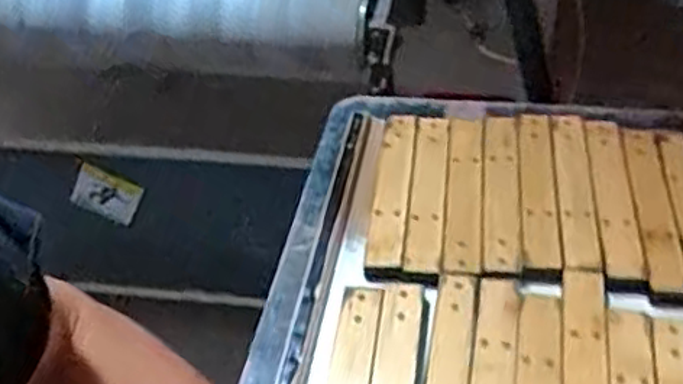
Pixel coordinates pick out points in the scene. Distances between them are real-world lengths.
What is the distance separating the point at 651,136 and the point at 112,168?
116.5 centimetres

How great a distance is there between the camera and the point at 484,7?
141.8cm

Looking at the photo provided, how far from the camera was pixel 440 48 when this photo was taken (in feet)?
5.06

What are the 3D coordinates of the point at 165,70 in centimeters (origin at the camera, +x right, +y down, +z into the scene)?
(-30.9, -21.4, 144.6)

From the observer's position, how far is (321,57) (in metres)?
1.17

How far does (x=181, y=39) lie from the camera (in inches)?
54.04

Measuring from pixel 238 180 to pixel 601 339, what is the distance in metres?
1.06

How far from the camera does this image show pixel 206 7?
4.273ft

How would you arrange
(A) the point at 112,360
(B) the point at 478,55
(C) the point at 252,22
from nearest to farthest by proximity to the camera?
1. (A) the point at 112,360
2. (C) the point at 252,22
3. (B) the point at 478,55

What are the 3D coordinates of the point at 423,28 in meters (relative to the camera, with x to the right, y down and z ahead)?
(0.158, -0.317, 1.561)

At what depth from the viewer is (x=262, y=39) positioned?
4.122 feet

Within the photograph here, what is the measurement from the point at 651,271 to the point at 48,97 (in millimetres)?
1274

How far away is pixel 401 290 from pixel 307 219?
23.4 centimetres

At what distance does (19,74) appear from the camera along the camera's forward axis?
1561 mm

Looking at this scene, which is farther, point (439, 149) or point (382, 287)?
point (439, 149)

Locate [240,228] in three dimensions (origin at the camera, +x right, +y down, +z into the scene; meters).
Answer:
(-0.196, 0.071, 1.601)

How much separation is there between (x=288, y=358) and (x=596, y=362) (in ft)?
0.67

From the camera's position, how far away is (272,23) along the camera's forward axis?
124.9 cm

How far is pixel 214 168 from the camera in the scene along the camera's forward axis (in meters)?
1.53

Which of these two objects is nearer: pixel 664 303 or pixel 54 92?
pixel 664 303

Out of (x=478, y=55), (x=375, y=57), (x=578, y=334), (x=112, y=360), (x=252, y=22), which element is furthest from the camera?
(x=478, y=55)

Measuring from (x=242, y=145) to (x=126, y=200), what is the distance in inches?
12.50

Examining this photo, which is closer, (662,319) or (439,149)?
(662,319)
